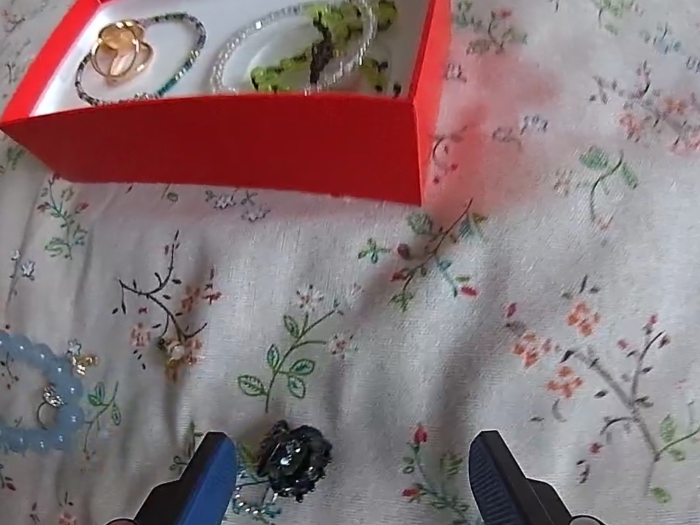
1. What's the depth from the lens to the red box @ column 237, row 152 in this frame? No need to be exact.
Somewhere near 14 cm.
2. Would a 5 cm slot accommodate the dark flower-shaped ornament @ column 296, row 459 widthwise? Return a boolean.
True
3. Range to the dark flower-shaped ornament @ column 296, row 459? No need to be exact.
Roughly 14 cm.
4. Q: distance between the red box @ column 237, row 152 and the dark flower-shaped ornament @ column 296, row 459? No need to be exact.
It comes to 10 cm.
